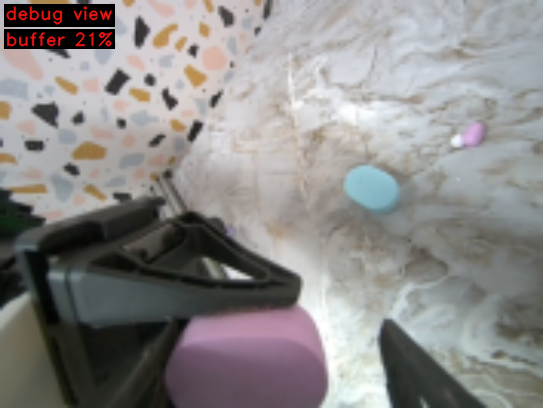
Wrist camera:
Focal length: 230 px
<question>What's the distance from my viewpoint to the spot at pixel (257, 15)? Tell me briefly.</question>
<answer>The camera is 0.590 meters from the spot at pixel (257, 15).</answer>
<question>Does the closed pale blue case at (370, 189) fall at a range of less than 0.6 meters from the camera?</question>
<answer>yes</answer>
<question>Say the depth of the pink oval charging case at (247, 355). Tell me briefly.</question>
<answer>It's roughly 0.077 meters from the lens.</answer>
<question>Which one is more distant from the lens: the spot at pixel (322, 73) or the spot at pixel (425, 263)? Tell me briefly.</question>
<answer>The spot at pixel (322, 73) is further.</answer>
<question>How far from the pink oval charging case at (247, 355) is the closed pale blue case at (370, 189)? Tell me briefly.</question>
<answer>Somewhere around 0.211 meters.</answer>
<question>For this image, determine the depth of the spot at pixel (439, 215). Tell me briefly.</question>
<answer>Close to 0.220 meters.</answer>
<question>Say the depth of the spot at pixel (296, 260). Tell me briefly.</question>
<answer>0.302 meters, roughly.</answer>
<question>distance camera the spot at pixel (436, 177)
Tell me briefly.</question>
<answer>Around 0.231 meters.</answer>
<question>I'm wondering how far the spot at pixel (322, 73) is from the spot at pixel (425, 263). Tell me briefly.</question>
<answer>Around 0.308 meters.</answer>
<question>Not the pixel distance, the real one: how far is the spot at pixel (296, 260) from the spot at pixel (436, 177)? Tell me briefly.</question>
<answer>Roughly 0.182 meters in a straight line.</answer>
